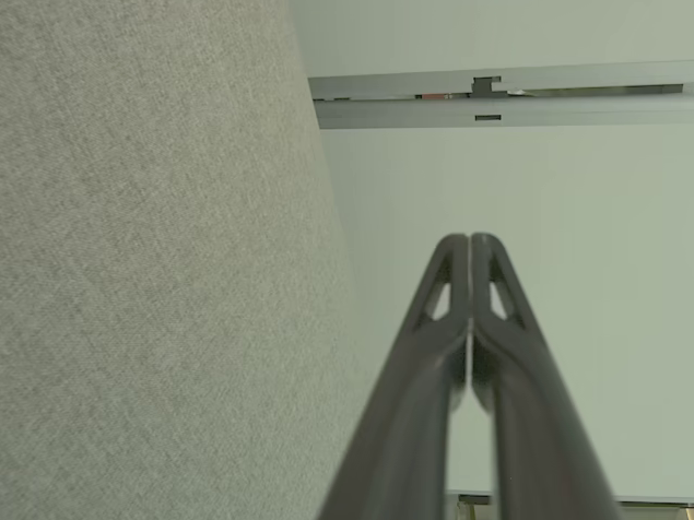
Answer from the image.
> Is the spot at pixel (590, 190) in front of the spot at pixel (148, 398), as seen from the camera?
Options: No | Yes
No
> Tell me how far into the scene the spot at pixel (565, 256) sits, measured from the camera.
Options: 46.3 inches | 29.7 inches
29.7 inches
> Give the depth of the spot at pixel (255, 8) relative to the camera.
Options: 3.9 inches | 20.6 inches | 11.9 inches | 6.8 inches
11.9 inches
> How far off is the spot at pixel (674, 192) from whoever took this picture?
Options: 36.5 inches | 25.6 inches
25.6 inches
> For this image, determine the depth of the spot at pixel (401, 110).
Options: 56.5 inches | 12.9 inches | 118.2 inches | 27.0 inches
27.0 inches
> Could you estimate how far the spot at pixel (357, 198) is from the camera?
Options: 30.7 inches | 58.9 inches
30.7 inches
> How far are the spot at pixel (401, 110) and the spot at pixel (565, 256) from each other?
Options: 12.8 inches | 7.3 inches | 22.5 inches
12.8 inches
